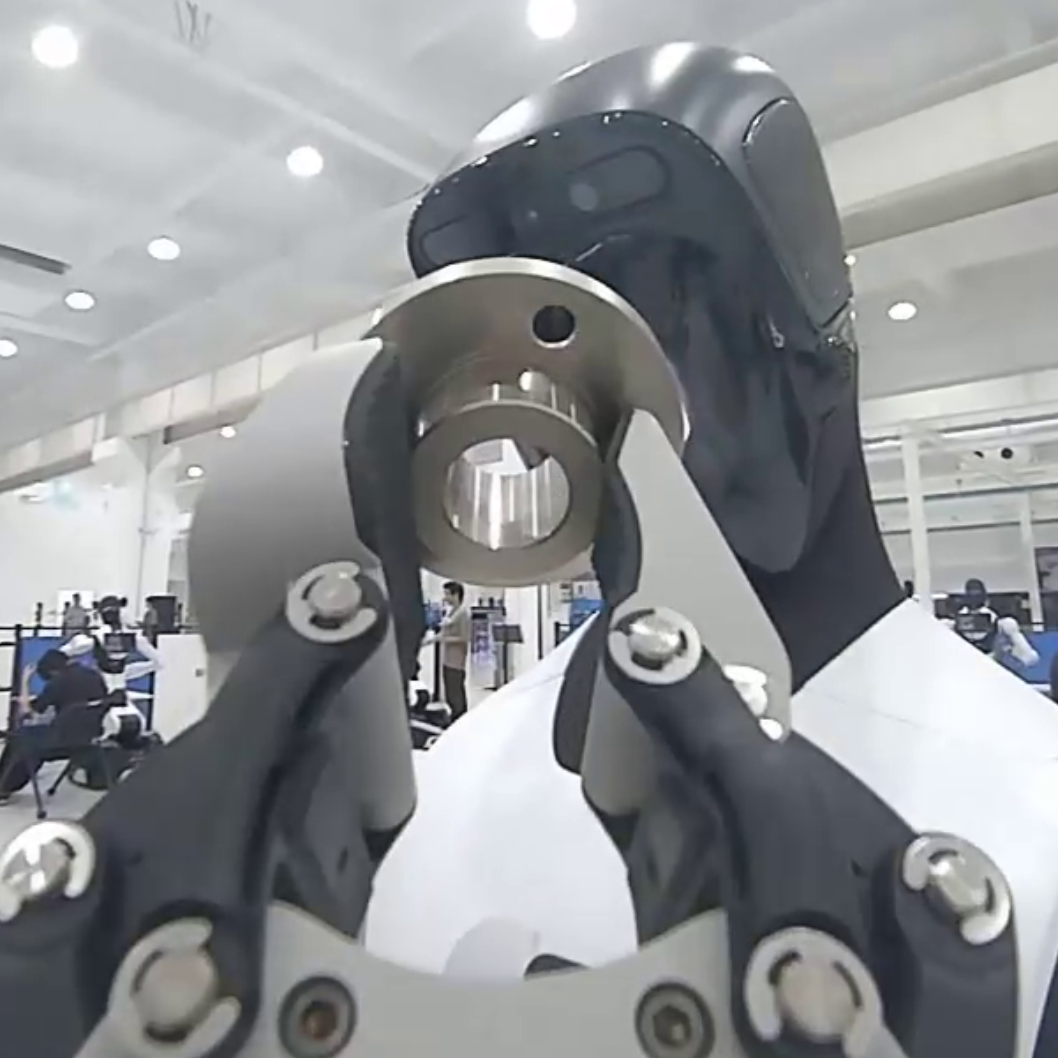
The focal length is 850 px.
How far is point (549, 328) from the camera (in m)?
0.135
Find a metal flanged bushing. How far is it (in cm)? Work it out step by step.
Pixel: (528, 367)
Edge pixels: (503, 257), (572, 571)
Apparent size = √((572 − 503)² + (571 − 257)²) = 321 px
Physical size ≈ 5.1 cm
Depth = focal length × physical size ÷ apparent size = 850 × 5.1 ÷ 321 = 13.5 cm
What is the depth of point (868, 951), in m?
0.071
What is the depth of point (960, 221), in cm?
637.9
